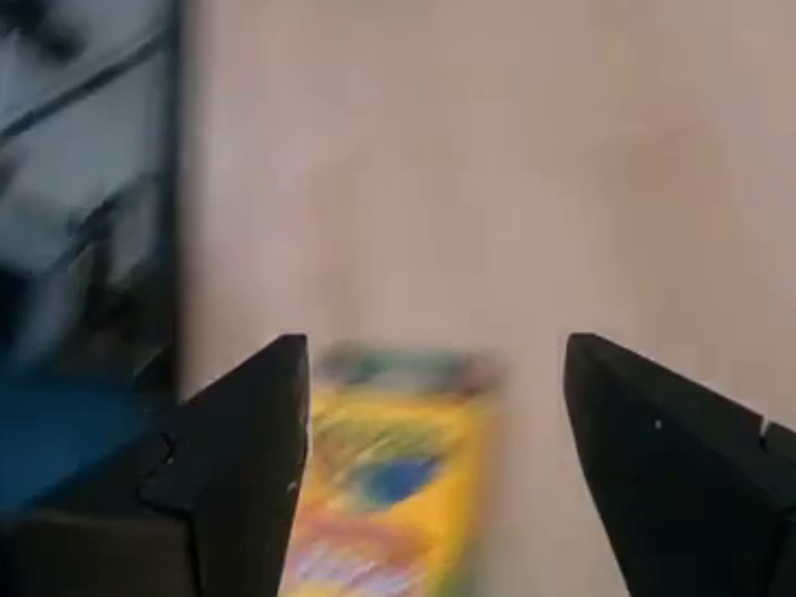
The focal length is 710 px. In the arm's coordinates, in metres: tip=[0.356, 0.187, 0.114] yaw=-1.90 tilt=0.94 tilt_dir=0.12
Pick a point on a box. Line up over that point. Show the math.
Box: at (377, 493)
Spot straight below the gripper: (638, 474)
Error right in the image: about -0.081 m
Error up in the image: about -0.002 m
Image right, in the arm's axes = (cos(yaw), sin(yaw)) = (cos(-1.90), sin(-1.90)) = (-0.323, -0.946)
Image up, in the arm's axes = (-sin(yaw), cos(yaw)) = (0.946, -0.323)
Move = error right * image right + error up * image up = -0.081 * (-0.323, -0.946) + (-0.002) * (0.946, -0.323) = (0.024, 0.077) m
New position = tip + move = (0.356, 0.187) + (0.024, 0.077) = (0.380, 0.264) m
Distance to move = sqrt(0.024^2 + 0.077^2) = 0.081 m
Lined up to begin with (within 0.02 m)? 0.081 >= 0.02, so no
